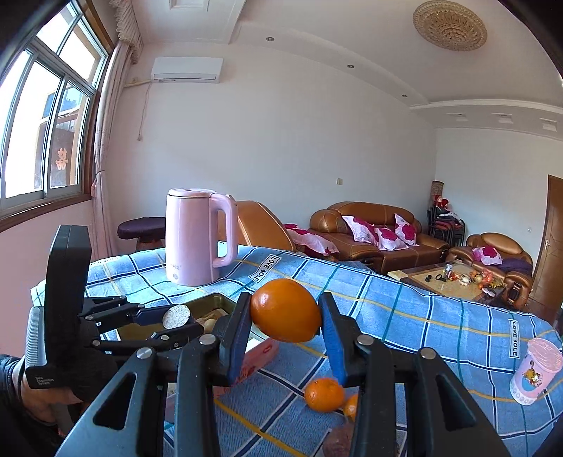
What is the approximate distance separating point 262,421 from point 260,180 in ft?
7.873

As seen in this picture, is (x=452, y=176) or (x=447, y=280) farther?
(x=452, y=176)

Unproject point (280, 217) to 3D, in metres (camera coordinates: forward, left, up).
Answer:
(2.595, 0.039, 0.301)

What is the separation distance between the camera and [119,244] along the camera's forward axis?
5.888ft

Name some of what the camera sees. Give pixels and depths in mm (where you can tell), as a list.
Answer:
- big orange [286, 311]: 101 mm
- pink cartoon cup [535, 369]

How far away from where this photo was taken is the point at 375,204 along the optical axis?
289.5 cm

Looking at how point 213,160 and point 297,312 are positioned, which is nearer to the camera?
point 297,312

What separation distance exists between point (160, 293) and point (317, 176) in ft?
8.301

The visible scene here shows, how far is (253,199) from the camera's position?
7.929ft

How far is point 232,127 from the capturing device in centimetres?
210.5

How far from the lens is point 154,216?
203.9 centimetres

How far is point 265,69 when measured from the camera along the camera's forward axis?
201.2 centimetres

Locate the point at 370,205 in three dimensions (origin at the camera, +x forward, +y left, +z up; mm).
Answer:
(2834, -1211, 513)

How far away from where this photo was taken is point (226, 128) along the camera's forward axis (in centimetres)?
208.4

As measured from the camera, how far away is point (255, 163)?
2.320 meters

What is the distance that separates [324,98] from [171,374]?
3.097 m

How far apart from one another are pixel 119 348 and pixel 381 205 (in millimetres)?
3275
